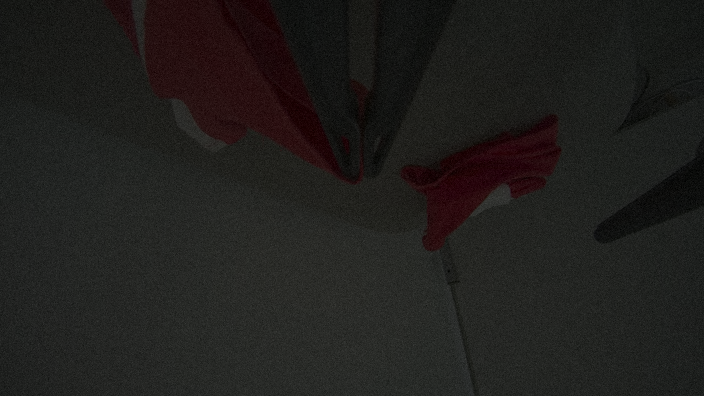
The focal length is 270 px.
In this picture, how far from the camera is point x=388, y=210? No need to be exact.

50 cm

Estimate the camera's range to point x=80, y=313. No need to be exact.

33 cm

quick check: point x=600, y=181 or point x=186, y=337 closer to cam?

point x=186, y=337

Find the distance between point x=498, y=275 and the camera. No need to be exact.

88 cm

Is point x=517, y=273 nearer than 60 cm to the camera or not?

no

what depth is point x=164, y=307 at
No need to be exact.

40 cm

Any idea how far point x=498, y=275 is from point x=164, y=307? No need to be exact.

91 cm

